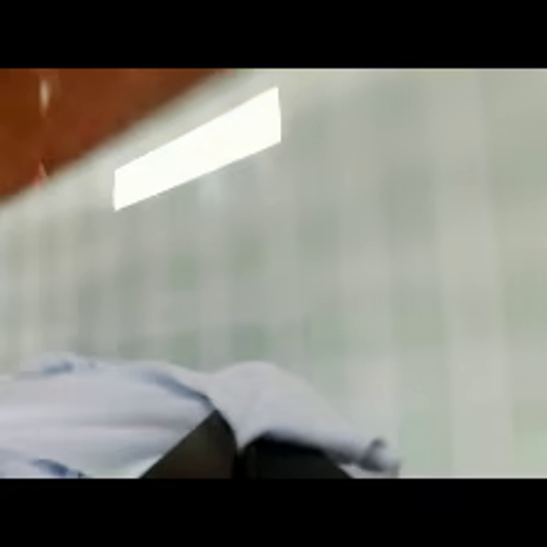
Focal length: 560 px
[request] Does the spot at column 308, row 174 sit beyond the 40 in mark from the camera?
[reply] Nope
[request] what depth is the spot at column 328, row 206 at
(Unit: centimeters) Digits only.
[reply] 44.6
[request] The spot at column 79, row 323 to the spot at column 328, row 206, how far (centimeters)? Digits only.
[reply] 33.5
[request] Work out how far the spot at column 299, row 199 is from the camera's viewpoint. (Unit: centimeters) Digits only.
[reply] 46.3
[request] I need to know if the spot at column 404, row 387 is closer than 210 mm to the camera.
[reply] Nope
